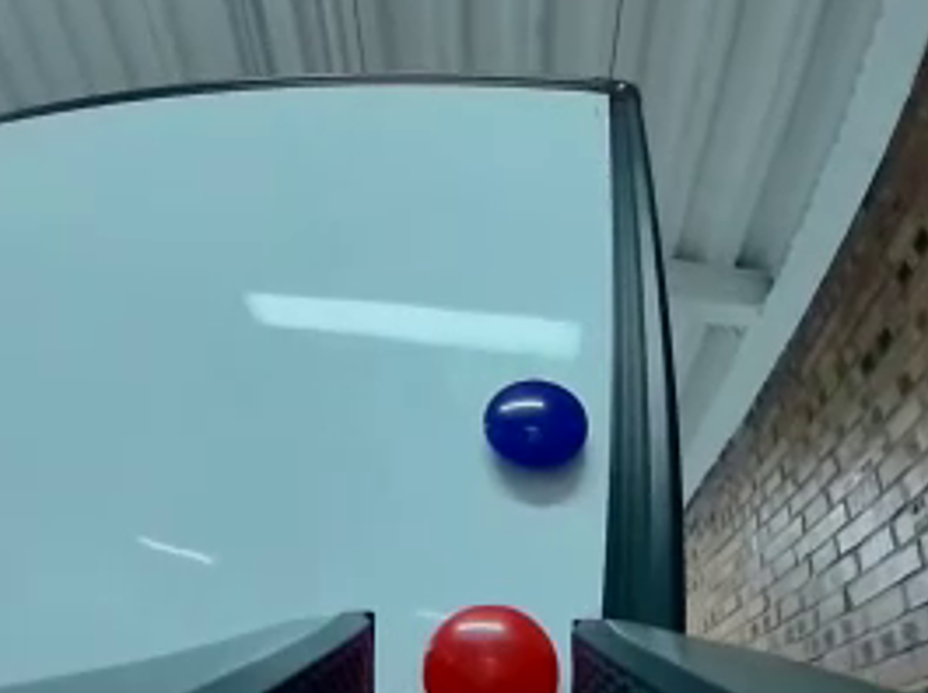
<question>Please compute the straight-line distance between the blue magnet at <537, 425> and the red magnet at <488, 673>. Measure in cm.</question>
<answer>It comes to 6.6 cm.</answer>
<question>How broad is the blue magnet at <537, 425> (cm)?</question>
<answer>2.8 cm or so.</answer>
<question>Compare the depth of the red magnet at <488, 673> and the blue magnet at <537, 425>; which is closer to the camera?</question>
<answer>The red magnet.</answer>
